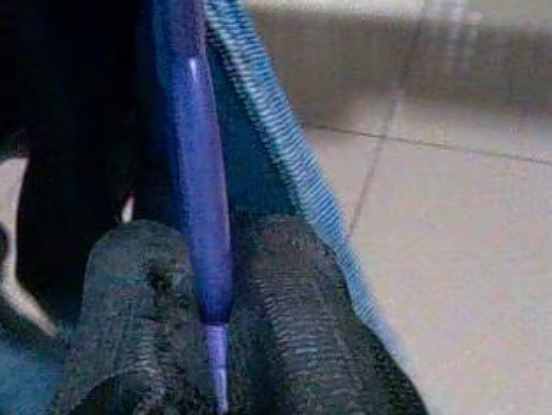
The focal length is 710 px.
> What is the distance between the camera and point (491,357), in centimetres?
88.6 cm.
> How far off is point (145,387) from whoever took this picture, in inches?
Estimated at 2.4 in.
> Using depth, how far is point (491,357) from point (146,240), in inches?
The distance is about 34.0 in.
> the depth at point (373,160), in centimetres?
107.9 cm.
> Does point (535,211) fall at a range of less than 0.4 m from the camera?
no
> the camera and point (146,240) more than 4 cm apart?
yes
